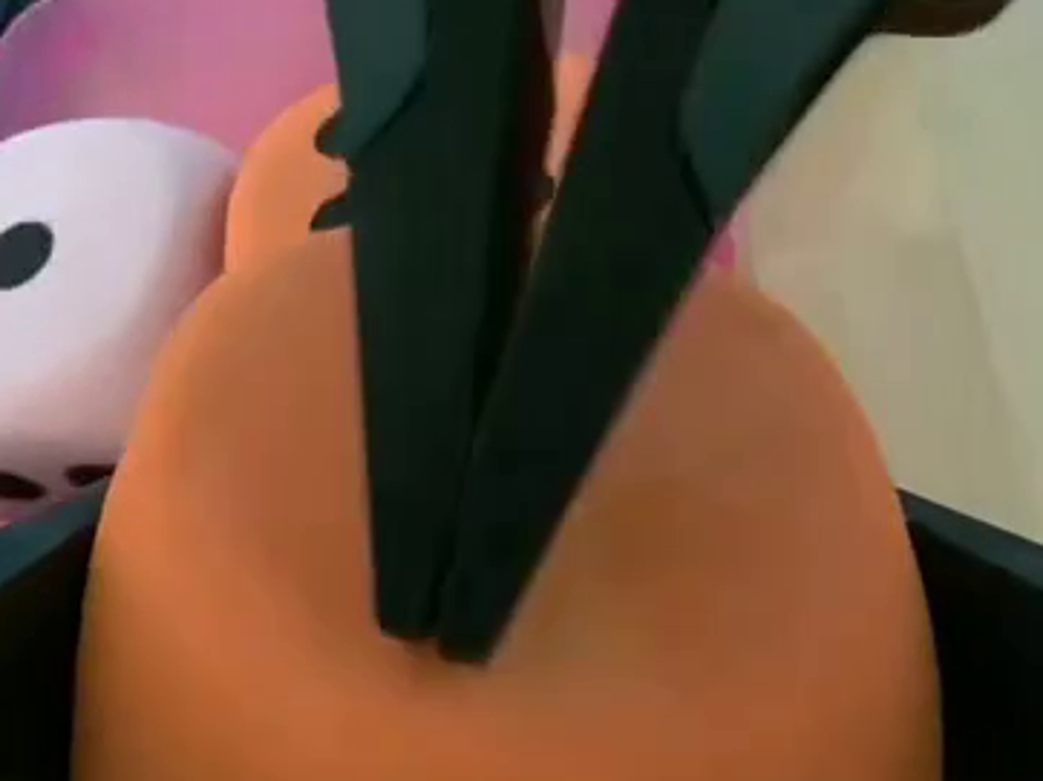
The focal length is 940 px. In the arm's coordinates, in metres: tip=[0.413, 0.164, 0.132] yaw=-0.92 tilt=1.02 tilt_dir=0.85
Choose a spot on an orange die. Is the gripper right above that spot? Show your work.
Orange die: at (327, 583)
Going straight down, the gripper lands at: (474, 520)
Gap right in the picture ~ -0.006 m
Gap up in the picture ~ -0.019 m
Picture right, in the arm's axes = (cos(yaw), sin(yaw)) = (cos(-0.92), sin(-0.92)) = (0.606, -0.796)
Picture up, in the arm's axes = (-sin(yaw), cos(yaw)) = (0.796, 0.606)
Move = gap right * picture right + gap up * picture up = -0.006 * (0.606, -0.796) + (-0.019) * (0.796, 0.606) = (-0.019, -0.007) m
Target = tip + move = (0.413, 0.164) + (-0.019, -0.007) = (0.394, 0.157) m
Distance to move = sqrt((-0.019)**2 + (-0.007)**2) = 0.02025 m
Lined up (within 0.02 m)? 0.02025 >= 0.02, so no
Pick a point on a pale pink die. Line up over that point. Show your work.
Pale pink die: at (21, 304)
Going straight down, the gripper lands at: (474, 520)
Gap right in the picture ~ -0.092 m
Gap up in the picture ~ 0.069 m
Picture right, in the arm's axes = (cos(yaw), sin(yaw)) = (cos(-0.92), sin(-0.92)) = (0.606, -0.796)
Picture up, in the arm's axes = (-sin(yaw), cos(yaw)) = (0.796, 0.606)
Move = gap right * picture right + gap up * picture up = -0.092 * (0.606, -0.796) + 0.069 * (0.796, 0.606) = (-0.001, 0.115) m
Target = tip + move = (0.413, 0.164) + (-0.001, 0.115) = (0.412, 0.279) m
Distance to move = sqrt((-0.001)**2 + 0.115**2) = 0.115 m
Lined up already (within 0.02 m)? 0.115 >= 0.02, so no
